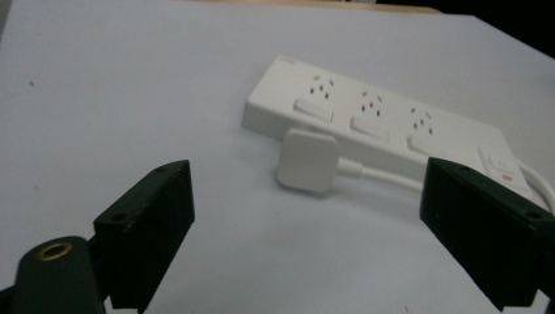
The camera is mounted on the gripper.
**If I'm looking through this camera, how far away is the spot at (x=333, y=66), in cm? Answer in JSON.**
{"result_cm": 32.6}

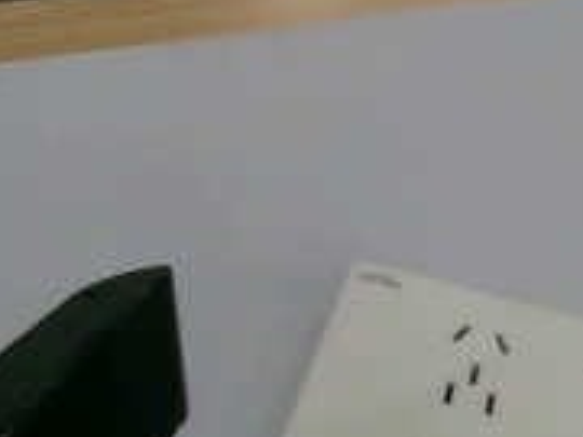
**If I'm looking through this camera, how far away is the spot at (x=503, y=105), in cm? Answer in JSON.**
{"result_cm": 35.5}

